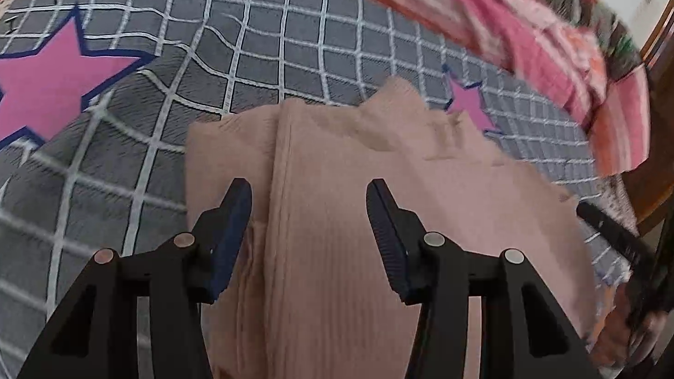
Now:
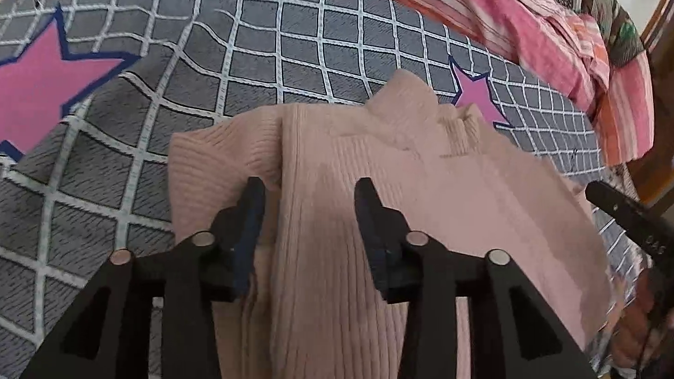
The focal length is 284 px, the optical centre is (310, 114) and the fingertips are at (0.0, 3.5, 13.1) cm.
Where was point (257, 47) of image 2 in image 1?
[262, 51]
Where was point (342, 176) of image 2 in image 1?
[334, 170]
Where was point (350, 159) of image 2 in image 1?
[341, 156]
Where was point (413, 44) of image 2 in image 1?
[409, 53]
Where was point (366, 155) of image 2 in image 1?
[356, 155]
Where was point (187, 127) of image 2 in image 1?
[198, 121]
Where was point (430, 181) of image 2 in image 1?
[415, 182]
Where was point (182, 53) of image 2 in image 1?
[194, 54]
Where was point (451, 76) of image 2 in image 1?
[444, 84]
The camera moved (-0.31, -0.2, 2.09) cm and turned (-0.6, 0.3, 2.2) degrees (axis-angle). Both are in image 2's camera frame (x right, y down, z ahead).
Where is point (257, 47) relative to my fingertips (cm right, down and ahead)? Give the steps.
In image 1: (262, 51)
Lens distortion: small
Without the rotation = (262, 51) rotated by (0.6, -0.3, -2.2) degrees = (258, 50)
Shift in y = 50 - 47 = 3 px, too small to triangulate
Depth by eye ≈ 23.8 cm
Right of the camera ≈ -4.6 cm
Down from the camera ≈ -5.8 cm
From the fingertips = (right, down, depth) - fingertips = (-4.6, -5.8, 23.8) - (0.0, 3.5, 13.1) = (-4.6, -9.3, 10.7) cm
Between the fingers? no
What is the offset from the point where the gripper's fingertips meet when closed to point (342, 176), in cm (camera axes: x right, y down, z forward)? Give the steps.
In image 1: (334, 170)
Lens distortion: too large to triangulate
Depth by eye ≈ 13.8 cm
Right of the camera = (x - centre x) · depth / focal length = (342 - 310) · 13.8 / 284 = 1.6 cm
Down from the camera = (y - centre y) · depth / focal length = (176 - 114) · 13.8 / 284 = 3.0 cm
From the fingertips = (right, down, depth) - fingertips = (1.6, 3.0, 13.8) - (0.0, 3.5, 13.1) = (1.6, -0.5, 0.7) cm
Between the fingers? maybe
